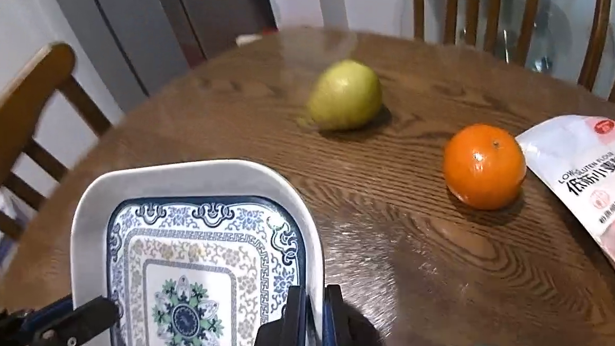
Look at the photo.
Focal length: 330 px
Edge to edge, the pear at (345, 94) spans 6.3 centimetres.
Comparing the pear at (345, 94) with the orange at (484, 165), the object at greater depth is the pear.
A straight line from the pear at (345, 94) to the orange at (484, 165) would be 12.0 centimetres long.
